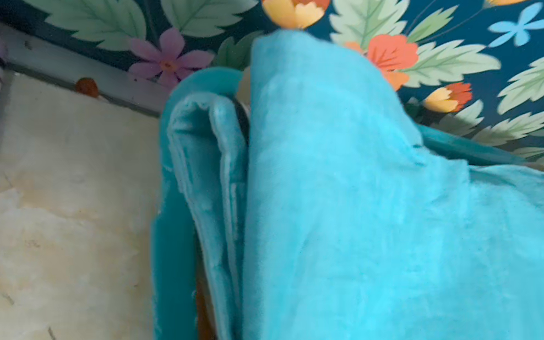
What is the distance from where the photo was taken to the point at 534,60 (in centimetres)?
27.3

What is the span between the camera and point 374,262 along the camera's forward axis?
0.142m

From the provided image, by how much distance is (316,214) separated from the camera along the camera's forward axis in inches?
4.98

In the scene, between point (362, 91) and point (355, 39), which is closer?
point (362, 91)

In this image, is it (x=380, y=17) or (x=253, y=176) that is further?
(x=380, y=17)

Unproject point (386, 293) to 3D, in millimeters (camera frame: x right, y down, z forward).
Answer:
(45, 46, 143)

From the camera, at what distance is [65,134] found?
0.718 feet

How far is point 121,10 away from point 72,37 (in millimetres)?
42

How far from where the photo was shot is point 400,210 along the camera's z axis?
0.166m

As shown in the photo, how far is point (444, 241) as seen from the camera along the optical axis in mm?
179

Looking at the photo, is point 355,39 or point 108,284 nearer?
point 108,284

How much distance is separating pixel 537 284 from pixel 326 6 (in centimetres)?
18.8

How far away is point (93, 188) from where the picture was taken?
219 mm

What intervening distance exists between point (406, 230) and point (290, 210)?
72 millimetres

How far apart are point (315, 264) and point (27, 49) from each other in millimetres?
222

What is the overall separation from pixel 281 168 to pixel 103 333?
0.502 feet

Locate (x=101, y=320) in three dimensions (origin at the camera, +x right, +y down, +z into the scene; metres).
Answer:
(-0.098, 0.081, 0.199)

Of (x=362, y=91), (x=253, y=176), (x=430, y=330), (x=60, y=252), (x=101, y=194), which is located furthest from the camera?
(x=101, y=194)

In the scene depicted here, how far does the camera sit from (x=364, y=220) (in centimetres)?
14.5

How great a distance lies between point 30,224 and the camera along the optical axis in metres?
0.193

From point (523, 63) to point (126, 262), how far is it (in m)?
0.294

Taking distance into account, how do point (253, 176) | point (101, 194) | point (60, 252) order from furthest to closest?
point (101, 194) → point (60, 252) → point (253, 176)

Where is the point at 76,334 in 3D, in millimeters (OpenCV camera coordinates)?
(-109, 85, 189)
